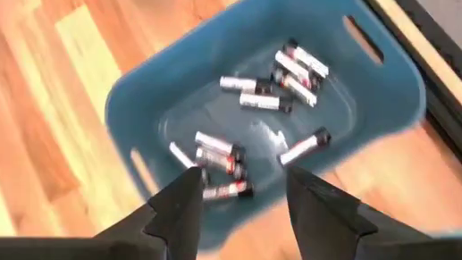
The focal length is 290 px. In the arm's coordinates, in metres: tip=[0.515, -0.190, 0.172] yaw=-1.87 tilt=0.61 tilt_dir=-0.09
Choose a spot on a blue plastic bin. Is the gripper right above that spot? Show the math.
Blue plastic bin: at (390, 84)
Going straight down, the gripper lands at: (253, 194)
Error right in the image ≈ 0.104 m
Error up in the image ≈ 0.076 m
Image right, in the arm's axes = (cos(yaw), sin(yaw)) = (cos(-1.87), sin(-1.87)) = (-0.295, -0.956)
Image up, in the arm's axes = (-sin(yaw), cos(yaw)) = (0.956, -0.295)
Move = error right × image right + error up × image up = 0.104 × (-0.295, -0.956) + 0.076 × (0.956, -0.295) = (0.042, -0.122) m
Goal = tip + move = (0.515, -0.190) + (0.042, -0.122) = (0.557, -0.312) m
Length of the move = √(0.042² + (-0.122)²) = 0.129 m
Lined up (within 0.02 m)? 0.129 ≥ 0.02, so no
